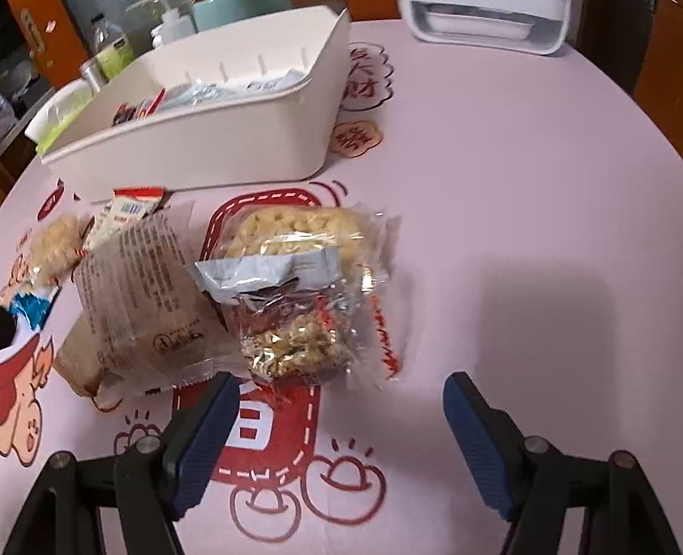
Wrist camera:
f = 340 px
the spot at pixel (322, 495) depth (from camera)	14 cm
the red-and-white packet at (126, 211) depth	26 cm
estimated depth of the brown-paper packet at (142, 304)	16 cm
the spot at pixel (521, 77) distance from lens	33 cm
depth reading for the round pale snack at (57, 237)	24 cm
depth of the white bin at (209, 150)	23 cm
